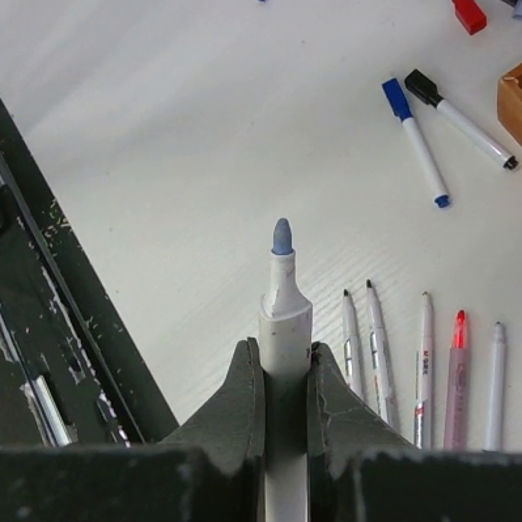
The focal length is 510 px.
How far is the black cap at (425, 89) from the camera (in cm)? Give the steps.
True size ≈ 3.1 cm
Edge pixels: (408, 76), (440, 101)
Apparent size = sqrt((440 - 408)^2 + (101 - 76)^2) = 41 px
Distance from the camera = focal length * true size / apparent size = 510 * 3.1 / 41 = 38.6 cm
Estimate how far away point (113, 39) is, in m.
0.51
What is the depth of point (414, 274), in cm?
35.0
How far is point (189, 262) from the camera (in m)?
0.42
